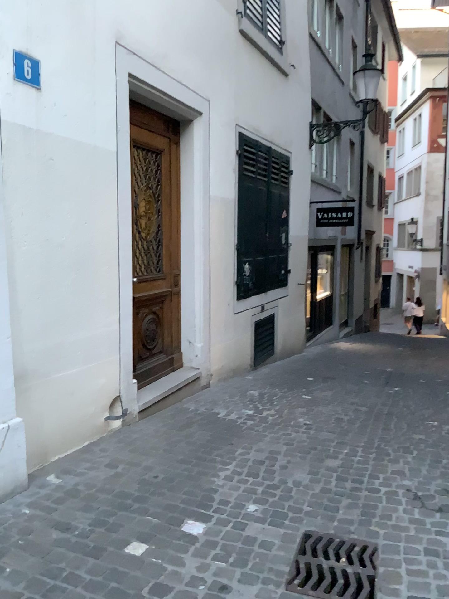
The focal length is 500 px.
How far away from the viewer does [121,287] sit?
3.77 m

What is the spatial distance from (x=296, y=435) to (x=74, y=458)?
170cm

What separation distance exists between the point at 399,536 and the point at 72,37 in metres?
3.43

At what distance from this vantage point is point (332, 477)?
320cm

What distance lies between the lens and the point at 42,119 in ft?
9.61

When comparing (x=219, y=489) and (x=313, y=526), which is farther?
(x=219, y=489)

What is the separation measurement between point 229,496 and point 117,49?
312cm

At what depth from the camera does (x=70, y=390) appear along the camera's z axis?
11.0 feet

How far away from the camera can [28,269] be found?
2887 mm

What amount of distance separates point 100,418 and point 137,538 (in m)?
1.37

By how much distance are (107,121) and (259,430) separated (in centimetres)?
262

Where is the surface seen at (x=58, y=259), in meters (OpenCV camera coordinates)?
(-1.04, -0.21, 3.14)

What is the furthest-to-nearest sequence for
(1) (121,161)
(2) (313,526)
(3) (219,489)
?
(1) (121,161), (3) (219,489), (2) (313,526)

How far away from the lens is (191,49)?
4.52m

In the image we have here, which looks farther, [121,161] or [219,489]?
[121,161]

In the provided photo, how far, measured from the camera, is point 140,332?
4.51 metres

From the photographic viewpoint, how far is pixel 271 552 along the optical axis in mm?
2391

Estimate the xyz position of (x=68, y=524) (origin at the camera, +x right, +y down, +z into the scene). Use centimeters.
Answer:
(-78, 116, 251)

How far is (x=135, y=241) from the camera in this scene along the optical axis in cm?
439

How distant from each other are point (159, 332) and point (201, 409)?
2.80ft

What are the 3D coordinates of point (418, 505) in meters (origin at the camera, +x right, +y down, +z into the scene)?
(1.10, 1.20, 2.83)

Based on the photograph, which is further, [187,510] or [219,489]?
[219,489]

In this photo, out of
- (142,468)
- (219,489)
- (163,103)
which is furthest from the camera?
(163,103)
